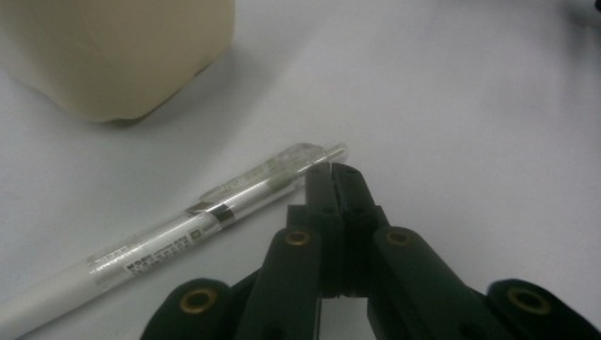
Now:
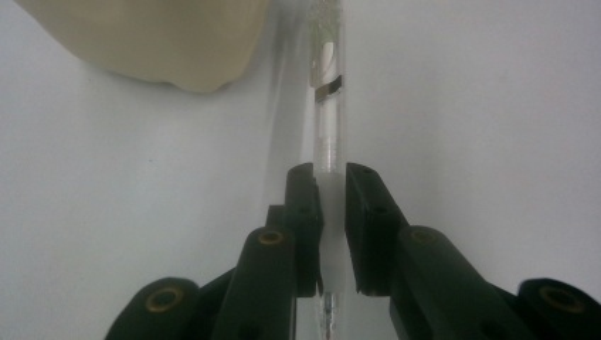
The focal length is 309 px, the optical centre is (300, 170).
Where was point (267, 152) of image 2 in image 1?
[129, 212]
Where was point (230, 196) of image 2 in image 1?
[49, 250]
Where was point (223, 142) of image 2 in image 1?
[85, 182]
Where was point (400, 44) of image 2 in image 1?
[346, 146]
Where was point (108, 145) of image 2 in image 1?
out of view
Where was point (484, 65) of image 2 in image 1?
[437, 200]
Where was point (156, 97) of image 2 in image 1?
[46, 110]
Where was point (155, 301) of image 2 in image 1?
on the gripper
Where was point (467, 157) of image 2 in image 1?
hidden
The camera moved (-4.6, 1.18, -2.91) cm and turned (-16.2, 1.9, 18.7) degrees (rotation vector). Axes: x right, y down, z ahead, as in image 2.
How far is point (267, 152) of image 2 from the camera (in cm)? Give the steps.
Match in image 1: (129, 212)
Lens distortion: small
Without the rotation = (129, 212) rotated by (16.2, -1.9, -18.7) degrees = (128, 180)
Parallax in x = 128 - 267 = -139 px
Pixels from centre = 128 - 300 = -172 px
Depth = (focal length * move right - pixels from centre * move ahead) / parallax = (309 * (-4.6) - (-172) * (-2.91)) / (-139) = (-1421.4 - 500.52) / (-139) = -1921.92 / (-139) = 13.8 cm
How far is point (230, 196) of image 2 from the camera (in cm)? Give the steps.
Match in image 1: (49, 250)
Lens distortion: small
Without the rotation = (49, 250) rotated by (16.2, -1.9, -18.7) degrees = (73, 237)
Parallax in x = 73 - 230 = -157 px
Pixels from centre = 73 - 300 = -227 px
Depth = (focal length * move right - pixels from centre * move ahead) / parallax = (309 * (-4.6) - (-227) * (-2.91)) / (-157) = (-1421.4 - 660.57) / (-157) = -2081.97 / (-157) = 13.3 cm
